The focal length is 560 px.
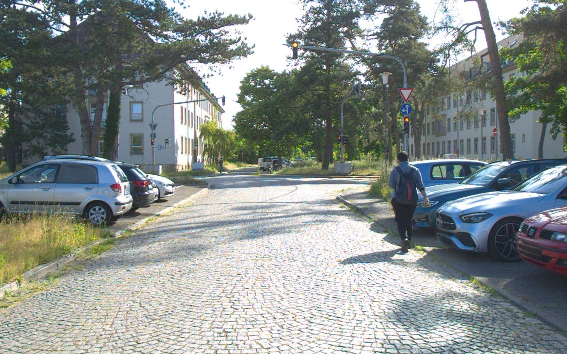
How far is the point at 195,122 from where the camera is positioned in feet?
261

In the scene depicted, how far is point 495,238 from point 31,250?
717 cm

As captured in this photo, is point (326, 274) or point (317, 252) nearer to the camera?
point (326, 274)

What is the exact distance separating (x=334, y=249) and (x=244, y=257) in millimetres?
1656

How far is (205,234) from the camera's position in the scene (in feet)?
37.9

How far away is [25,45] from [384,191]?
21282 mm

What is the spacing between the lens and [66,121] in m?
61.2

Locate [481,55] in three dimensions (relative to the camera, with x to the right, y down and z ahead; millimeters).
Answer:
(10938, -6383, 30807)

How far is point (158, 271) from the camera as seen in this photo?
7.78 meters

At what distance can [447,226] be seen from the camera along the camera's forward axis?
9332 mm

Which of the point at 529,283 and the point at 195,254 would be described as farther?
the point at 195,254

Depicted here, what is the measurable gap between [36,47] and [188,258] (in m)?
25.4

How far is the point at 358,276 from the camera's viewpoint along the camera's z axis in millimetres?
7379

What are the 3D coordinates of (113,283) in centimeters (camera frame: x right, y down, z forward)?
(-216, 129, 710)

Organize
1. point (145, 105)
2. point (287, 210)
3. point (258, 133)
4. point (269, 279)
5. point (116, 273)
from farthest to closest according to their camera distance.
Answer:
point (258, 133)
point (145, 105)
point (287, 210)
point (116, 273)
point (269, 279)

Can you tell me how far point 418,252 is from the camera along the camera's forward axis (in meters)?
9.79

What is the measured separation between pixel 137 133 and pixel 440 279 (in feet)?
188

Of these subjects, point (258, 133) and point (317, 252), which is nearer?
point (317, 252)

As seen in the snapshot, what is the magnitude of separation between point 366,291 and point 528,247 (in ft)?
7.65

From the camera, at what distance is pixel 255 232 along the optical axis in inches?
459

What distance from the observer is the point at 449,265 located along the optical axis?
852 cm

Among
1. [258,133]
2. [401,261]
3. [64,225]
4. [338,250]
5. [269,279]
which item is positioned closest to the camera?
[269,279]

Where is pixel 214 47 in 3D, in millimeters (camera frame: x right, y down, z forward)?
(-4046, -7174, 32352)
